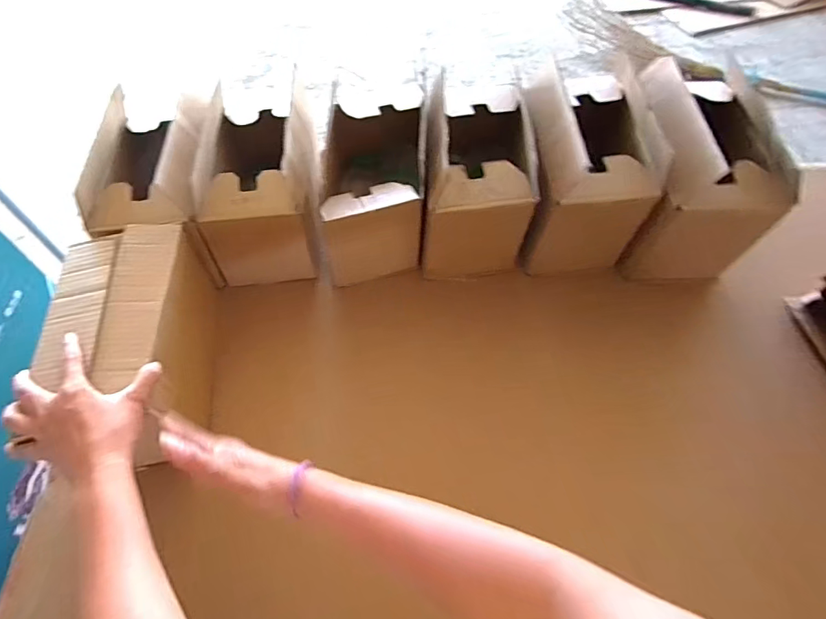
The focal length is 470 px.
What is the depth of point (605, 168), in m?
0.597
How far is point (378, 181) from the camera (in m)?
0.610
